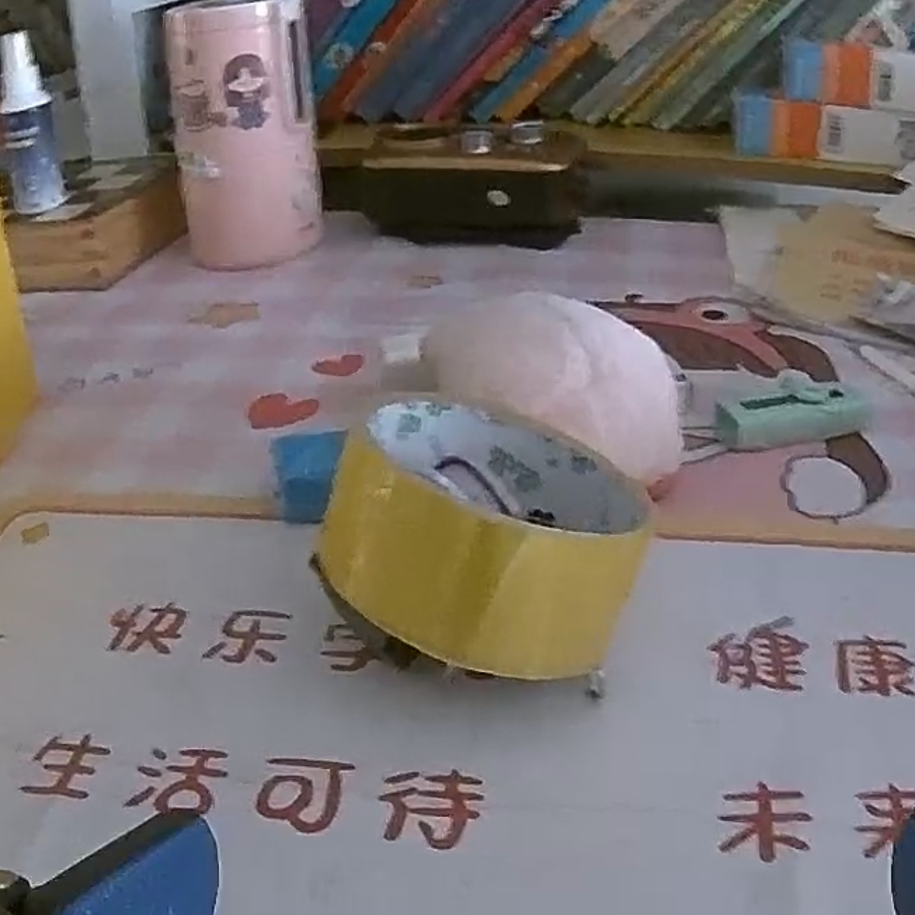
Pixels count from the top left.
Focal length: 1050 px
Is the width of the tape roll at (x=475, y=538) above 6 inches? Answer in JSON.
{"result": false}
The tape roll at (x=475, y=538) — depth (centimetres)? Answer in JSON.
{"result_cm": 25.9}
